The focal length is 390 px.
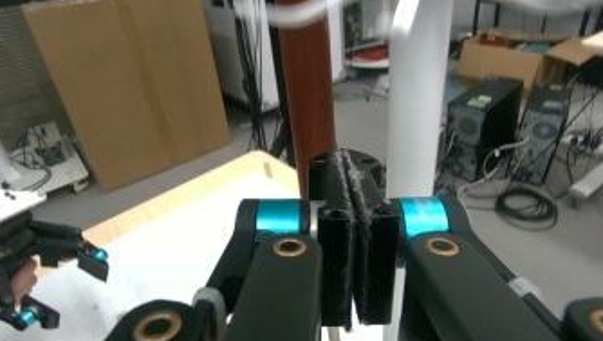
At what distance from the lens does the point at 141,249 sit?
648mm

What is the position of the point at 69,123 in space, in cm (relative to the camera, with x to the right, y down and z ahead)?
(-147.3, -29.8, 247.0)

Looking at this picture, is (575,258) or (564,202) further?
(564,202)

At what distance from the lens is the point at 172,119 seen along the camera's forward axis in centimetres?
205.9

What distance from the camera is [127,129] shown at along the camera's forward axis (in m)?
1.936

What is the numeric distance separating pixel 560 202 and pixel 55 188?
2.300m

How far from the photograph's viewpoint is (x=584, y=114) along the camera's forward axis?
7.042 feet

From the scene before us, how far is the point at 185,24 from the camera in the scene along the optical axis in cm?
190.1

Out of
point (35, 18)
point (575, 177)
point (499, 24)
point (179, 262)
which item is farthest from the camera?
point (499, 24)

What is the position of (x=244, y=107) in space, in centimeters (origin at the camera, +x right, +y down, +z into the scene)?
(-37.6, -41.6, 258.5)

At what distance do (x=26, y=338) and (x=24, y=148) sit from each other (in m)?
2.161

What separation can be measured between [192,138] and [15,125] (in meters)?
1.092

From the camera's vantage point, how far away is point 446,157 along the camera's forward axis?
5.985 feet

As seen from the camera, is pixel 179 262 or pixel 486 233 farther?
pixel 486 233

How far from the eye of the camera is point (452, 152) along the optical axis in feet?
5.878

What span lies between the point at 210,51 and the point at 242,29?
1.442 feet

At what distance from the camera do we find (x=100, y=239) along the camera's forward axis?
0.702m

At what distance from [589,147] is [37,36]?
250.1 centimetres

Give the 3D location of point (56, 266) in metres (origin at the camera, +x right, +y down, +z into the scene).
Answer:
(-0.276, 0.108, 0.439)

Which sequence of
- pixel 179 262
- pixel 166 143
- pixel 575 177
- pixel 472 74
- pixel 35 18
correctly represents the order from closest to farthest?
pixel 179 262, pixel 35 18, pixel 575 177, pixel 166 143, pixel 472 74

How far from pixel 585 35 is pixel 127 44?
8.956ft

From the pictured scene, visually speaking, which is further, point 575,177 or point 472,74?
point 472,74

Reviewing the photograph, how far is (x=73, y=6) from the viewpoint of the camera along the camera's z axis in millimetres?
1599
